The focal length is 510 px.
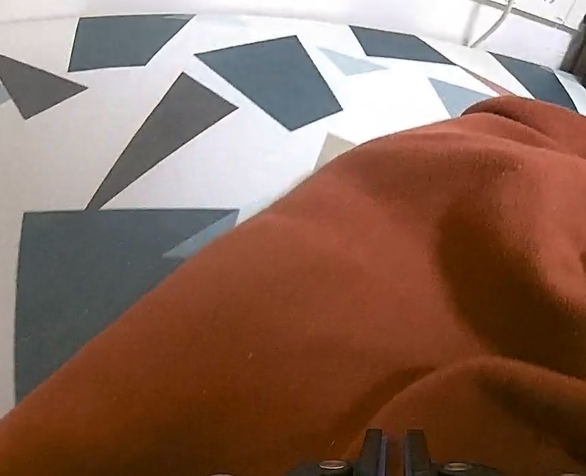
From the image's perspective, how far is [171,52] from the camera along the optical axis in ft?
1.22

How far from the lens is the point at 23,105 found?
29.8cm

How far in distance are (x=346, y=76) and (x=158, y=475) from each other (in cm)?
33.2

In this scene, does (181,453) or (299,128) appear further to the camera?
(299,128)

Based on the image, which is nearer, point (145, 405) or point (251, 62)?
point (145, 405)

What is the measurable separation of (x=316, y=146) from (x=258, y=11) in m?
0.22

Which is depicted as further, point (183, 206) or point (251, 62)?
point (251, 62)

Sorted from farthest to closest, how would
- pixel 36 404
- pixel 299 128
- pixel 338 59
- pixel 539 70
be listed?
1. pixel 539 70
2. pixel 338 59
3. pixel 299 128
4. pixel 36 404

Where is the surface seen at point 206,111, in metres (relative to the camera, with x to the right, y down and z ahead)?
(-0.058, -0.083, 0.322)

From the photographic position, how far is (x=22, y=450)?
0.449 feet

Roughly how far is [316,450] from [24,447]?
0.10 meters

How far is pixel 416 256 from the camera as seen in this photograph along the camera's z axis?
218 millimetres

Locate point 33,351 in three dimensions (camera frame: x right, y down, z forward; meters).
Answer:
(-0.108, 0.041, 0.186)

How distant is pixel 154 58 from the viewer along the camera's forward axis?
14.21 inches

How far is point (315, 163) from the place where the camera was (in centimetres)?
30.4

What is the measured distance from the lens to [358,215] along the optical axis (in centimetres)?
22.7

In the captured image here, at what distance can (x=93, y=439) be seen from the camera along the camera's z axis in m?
0.15

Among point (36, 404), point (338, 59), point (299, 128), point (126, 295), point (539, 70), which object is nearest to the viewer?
point (36, 404)

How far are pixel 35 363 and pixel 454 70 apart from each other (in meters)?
0.43

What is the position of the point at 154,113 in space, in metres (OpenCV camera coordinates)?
(-0.090, -0.080, 0.311)

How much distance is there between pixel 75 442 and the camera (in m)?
0.14

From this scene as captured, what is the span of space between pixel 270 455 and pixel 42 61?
0.33 m

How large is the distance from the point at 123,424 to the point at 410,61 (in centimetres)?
40.3
